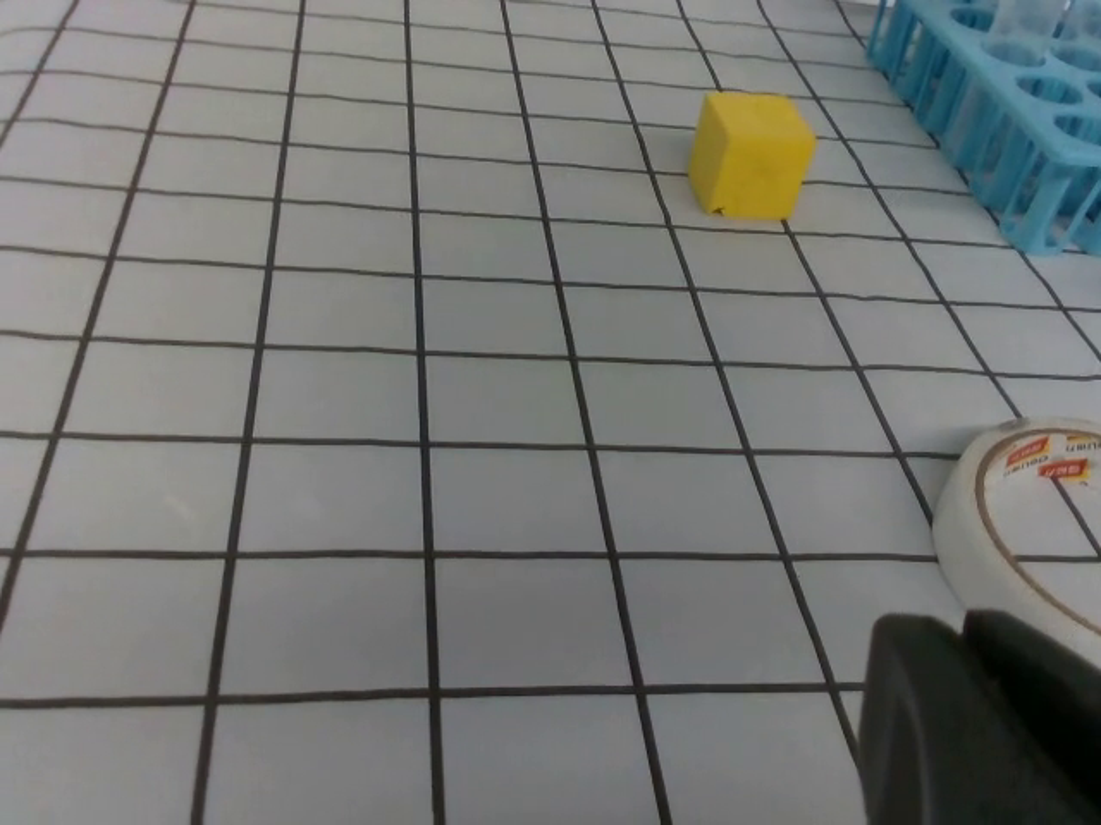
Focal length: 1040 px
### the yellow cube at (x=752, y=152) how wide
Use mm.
50 millimeters

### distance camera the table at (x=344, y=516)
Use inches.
11.5 inches

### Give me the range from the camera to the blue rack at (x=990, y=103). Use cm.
46.7 centimeters

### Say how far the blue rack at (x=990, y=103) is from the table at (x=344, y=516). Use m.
0.349 meters

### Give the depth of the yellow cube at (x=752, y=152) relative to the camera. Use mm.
421 millimeters

